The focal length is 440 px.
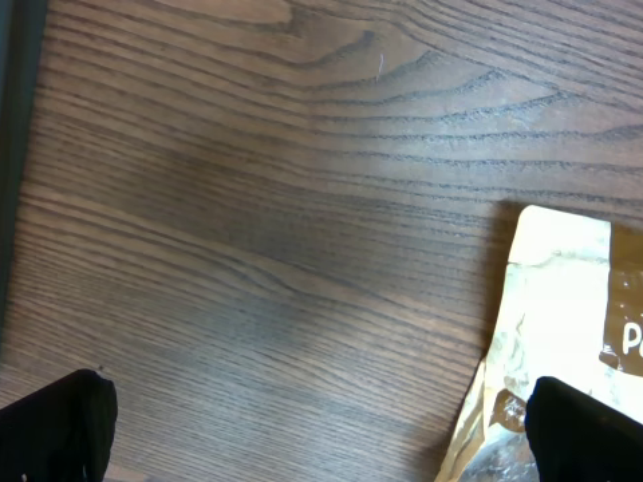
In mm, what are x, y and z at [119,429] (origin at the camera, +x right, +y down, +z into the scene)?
(-124, 116, 265)

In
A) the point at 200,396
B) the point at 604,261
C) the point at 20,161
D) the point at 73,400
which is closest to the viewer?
the point at 73,400

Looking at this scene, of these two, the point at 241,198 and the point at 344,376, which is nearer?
the point at 241,198

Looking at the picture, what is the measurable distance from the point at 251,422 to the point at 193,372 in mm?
46

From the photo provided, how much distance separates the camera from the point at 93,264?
0.789 ft

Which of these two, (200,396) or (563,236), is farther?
(200,396)

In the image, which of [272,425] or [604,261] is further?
[272,425]

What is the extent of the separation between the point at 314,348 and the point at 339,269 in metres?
0.05

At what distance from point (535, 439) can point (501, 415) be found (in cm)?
15.3

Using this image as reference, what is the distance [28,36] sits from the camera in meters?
0.21

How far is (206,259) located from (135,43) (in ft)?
0.37

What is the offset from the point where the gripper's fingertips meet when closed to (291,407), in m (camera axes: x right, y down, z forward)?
(-0.016, 0.064, 0.159)

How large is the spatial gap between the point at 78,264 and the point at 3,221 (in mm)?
43

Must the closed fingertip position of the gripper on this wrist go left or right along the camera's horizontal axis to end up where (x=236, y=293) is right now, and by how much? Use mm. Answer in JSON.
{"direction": "left", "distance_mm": 45}

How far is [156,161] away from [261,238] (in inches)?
2.68

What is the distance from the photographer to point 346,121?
0.22 m

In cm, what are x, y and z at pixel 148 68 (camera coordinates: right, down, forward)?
(-8.7, -8.6, 21.5)

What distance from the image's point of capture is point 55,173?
22.9 centimetres

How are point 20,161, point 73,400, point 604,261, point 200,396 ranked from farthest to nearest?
point 200,396, point 20,161, point 604,261, point 73,400

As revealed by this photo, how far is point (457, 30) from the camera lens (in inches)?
8.02

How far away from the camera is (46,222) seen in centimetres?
23.6

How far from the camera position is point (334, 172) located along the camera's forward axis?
0.22m

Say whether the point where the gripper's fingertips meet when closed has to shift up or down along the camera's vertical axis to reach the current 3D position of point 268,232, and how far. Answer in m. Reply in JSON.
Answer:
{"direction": "up", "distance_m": 0.039}

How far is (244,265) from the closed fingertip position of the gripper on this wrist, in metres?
0.15

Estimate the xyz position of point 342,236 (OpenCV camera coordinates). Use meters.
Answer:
(0.011, -0.002, 0.229)

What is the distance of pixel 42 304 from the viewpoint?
0.25m

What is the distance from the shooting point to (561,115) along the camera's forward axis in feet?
0.69
